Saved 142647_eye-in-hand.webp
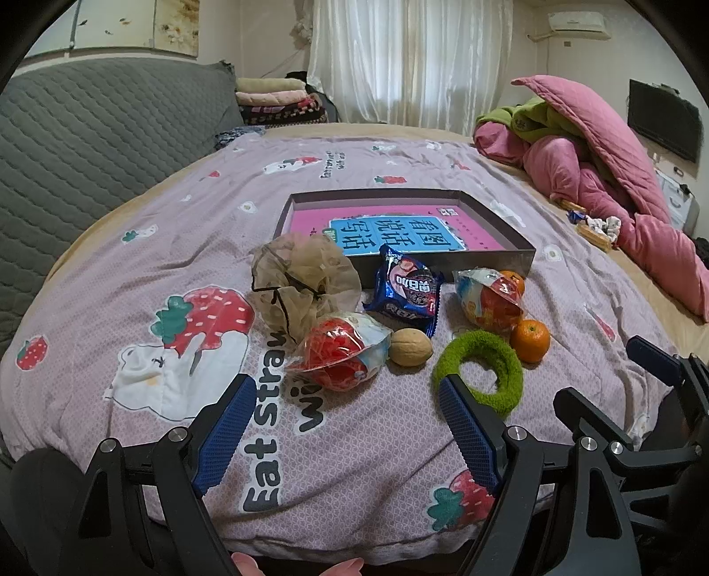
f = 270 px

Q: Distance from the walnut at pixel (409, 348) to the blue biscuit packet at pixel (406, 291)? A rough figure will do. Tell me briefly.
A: Straight line: 51 mm.
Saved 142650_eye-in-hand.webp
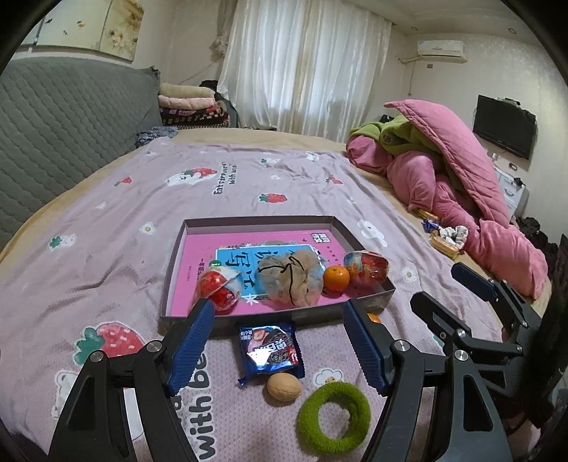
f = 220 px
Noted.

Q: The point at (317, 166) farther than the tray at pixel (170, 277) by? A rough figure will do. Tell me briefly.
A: The point at (317, 166) is 560 mm farther back.
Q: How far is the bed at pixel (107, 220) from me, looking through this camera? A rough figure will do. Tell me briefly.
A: The depth is 366 mm.
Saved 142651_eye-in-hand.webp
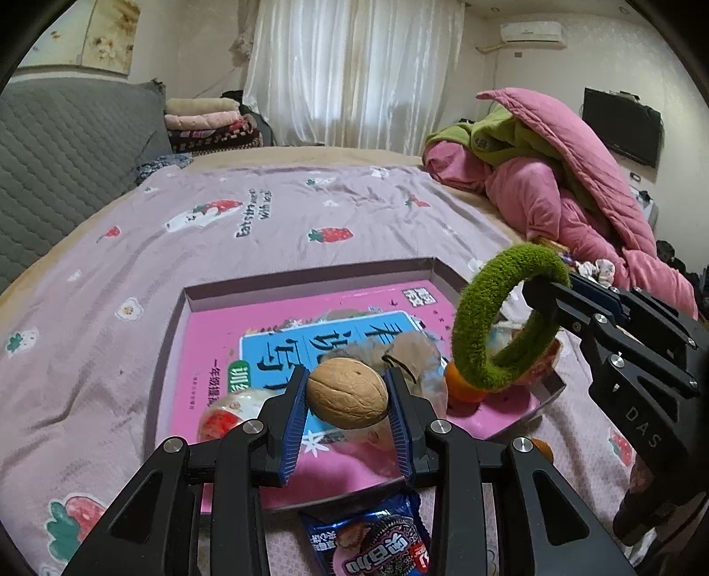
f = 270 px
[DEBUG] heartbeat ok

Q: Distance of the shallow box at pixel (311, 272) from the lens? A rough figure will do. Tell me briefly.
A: 295 mm from the camera.
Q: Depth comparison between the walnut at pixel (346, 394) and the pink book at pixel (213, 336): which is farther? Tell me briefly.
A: The pink book.
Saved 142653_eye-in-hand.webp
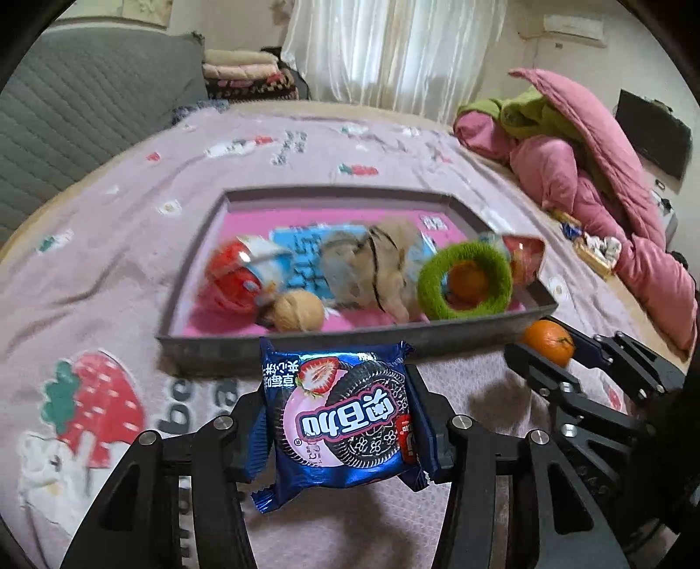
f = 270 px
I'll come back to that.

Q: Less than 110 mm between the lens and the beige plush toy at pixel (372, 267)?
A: No
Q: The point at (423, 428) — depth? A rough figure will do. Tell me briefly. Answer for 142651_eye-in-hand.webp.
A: I'd estimate 79 mm.
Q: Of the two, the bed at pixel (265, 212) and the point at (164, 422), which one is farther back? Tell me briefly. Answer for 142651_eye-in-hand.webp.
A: Looks like the bed at pixel (265, 212).
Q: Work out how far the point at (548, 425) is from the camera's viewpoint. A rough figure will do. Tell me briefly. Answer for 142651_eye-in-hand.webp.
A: Approximately 172 mm.
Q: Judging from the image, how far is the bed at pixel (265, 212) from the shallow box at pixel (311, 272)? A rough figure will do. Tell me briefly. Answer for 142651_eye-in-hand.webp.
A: The distance is about 264 mm.
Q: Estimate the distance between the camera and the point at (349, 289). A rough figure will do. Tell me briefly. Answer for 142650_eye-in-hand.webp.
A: The depth is 306 mm.
